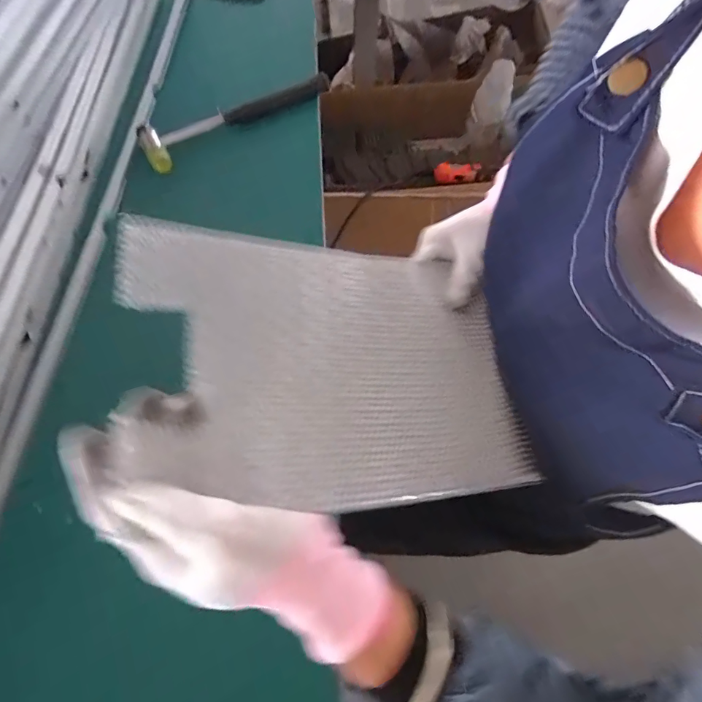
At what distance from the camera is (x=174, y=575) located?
0.193 m

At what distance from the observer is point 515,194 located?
265mm

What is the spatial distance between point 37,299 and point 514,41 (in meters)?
1.236

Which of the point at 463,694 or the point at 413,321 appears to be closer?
the point at 463,694

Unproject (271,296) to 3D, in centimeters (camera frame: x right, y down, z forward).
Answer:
(-6.0, -4.1, 32.1)

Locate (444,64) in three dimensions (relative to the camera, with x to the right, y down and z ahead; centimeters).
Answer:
(24.8, -75.6, 111.5)

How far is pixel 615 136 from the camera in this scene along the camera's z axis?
0.201 m

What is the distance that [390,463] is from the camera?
0.295 meters

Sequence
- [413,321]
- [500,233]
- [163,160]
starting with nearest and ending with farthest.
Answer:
[500,233] < [413,321] < [163,160]

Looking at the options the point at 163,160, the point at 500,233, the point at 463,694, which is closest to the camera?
the point at 463,694

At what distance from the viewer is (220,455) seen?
24.2cm

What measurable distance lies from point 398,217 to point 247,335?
61.4cm

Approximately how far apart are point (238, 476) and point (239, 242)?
0.169 meters

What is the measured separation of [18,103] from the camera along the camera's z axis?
0.436 metres

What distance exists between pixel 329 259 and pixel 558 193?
17.3cm

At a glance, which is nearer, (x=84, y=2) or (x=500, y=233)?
(x=500, y=233)

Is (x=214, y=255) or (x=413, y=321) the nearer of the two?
(x=214, y=255)

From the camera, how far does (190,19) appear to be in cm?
61.1

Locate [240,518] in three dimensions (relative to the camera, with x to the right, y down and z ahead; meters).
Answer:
(-0.052, 0.078, 0.198)

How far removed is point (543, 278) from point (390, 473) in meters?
0.159

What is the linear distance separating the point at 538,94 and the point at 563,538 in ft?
1.440

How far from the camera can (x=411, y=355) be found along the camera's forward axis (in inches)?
13.45

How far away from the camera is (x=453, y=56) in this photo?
1107 millimetres
